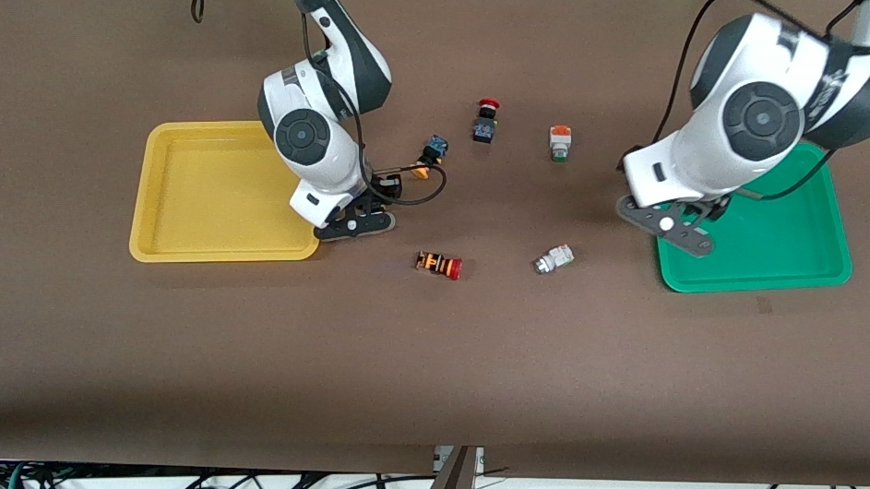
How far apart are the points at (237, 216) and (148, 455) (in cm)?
40.7
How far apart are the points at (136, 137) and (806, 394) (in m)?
1.27
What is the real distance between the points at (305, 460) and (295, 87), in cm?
59.1
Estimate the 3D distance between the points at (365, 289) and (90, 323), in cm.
47.0
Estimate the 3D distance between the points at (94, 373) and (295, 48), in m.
0.68
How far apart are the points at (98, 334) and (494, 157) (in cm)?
75.1
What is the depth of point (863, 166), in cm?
112.0
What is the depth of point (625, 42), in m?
1.21
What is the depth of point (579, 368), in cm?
100.4
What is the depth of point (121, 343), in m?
1.01
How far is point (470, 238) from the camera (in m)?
1.08
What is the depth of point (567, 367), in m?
1.01
